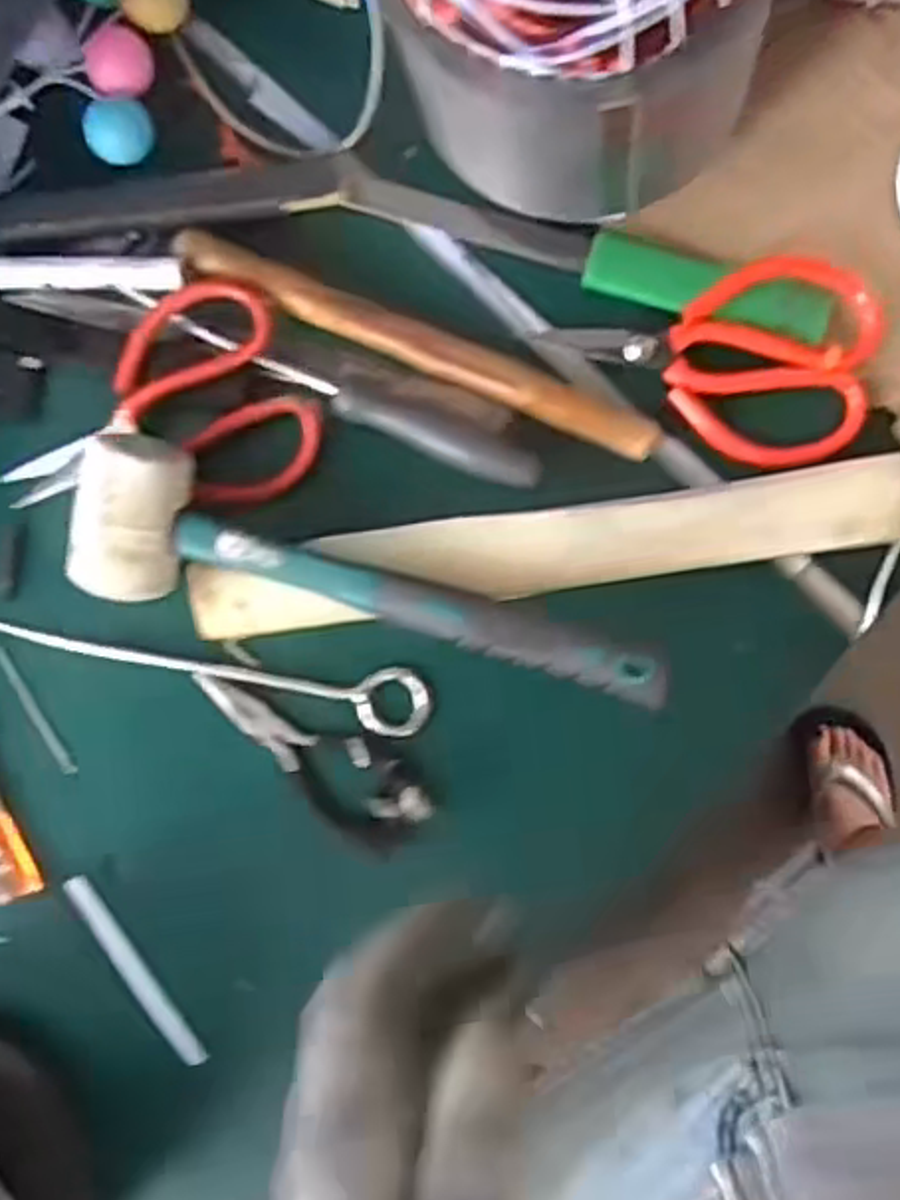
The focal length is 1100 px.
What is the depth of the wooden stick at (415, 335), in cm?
53.3
